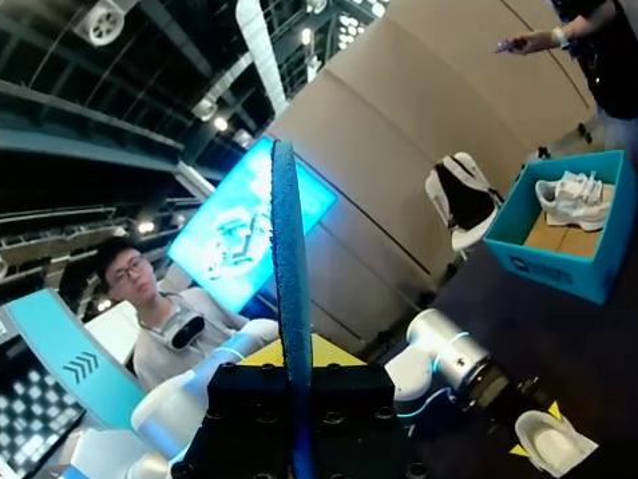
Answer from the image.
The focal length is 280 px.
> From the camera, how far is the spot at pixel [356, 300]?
2.12 m.
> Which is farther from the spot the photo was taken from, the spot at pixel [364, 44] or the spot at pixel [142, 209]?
The spot at pixel [142, 209].
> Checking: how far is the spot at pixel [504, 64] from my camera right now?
1.51 m.
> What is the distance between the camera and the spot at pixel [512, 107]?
1.76 m.
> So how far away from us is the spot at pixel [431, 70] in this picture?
1.83 m.
